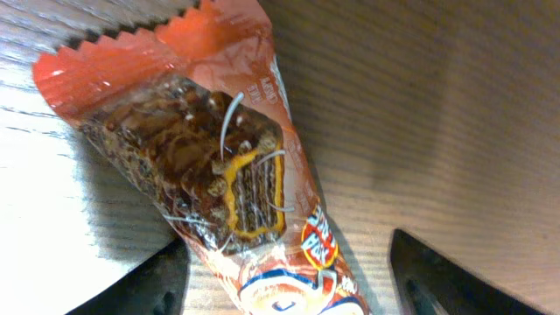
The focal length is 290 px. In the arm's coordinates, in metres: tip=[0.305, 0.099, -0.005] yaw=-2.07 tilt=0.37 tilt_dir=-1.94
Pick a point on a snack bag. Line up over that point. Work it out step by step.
Snack bag: at (170, 93)
Spot straight below the gripper: (276, 260)
Offset right in the image ≈ -0.027 m
Offset up in the image ≈ 0.056 m
Image right, in the arm's axes = (cos(yaw), sin(yaw)) = (cos(-2.07), sin(-2.07)) = (-0.479, -0.878)
Image up, in the arm's axes = (-sin(yaw), cos(yaw)) = (0.878, -0.479)
Move = offset right · image right + offset up · image up = -0.027 · (-0.479, -0.878) + 0.056 · (0.878, -0.479) = (0.062, -0.003) m
Goal = tip + move = (0.305, 0.099) + (0.062, -0.003) = (0.367, 0.096) m
Length of the move = √(0.062² + (-0.003)²) = 0.062 m
Lined up already (within 0.02 m)? 0.062 ≥ 0.02, so no
